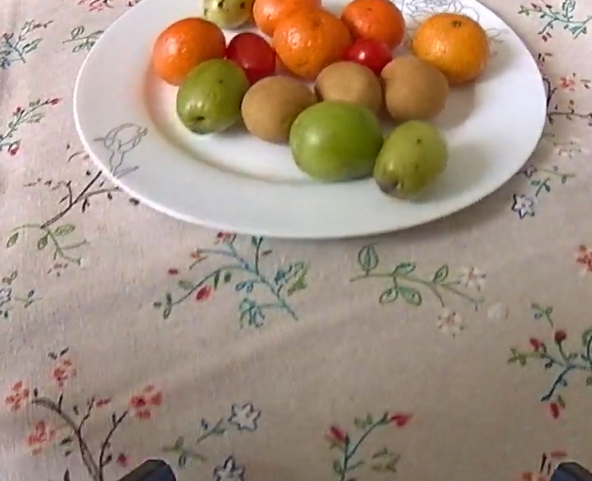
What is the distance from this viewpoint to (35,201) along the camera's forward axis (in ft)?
0.770

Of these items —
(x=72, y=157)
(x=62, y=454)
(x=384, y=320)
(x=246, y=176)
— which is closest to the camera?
(x=62, y=454)

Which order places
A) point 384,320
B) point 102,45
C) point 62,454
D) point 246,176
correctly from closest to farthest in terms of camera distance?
1. point 62,454
2. point 384,320
3. point 246,176
4. point 102,45

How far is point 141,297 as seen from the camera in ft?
0.662

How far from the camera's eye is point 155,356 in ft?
0.622

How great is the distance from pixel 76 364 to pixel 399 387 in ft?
0.340

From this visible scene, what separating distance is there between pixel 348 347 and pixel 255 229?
49mm

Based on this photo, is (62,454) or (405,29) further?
(405,29)

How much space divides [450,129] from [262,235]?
0.313 feet

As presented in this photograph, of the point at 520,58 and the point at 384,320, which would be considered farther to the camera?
the point at 520,58

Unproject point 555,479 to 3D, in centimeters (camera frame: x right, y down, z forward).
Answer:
(5.5, 5.0, 11.6)

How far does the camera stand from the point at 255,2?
28.2 cm

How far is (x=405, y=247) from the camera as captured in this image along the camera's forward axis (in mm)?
214

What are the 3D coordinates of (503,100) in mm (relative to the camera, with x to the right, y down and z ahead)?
(88, -62, 252)

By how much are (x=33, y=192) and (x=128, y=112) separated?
5.1 cm

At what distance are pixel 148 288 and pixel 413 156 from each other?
9.8cm

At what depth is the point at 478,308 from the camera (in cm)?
19.7

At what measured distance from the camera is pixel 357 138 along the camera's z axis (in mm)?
211

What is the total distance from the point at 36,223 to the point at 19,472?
101mm

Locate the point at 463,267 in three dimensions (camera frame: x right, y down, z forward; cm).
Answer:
(5.8, 0.9, 20.9)

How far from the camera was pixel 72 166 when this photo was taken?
248mm

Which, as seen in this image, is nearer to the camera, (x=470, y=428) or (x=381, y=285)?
(x=470, y=428)

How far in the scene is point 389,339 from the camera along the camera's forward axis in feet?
0.624
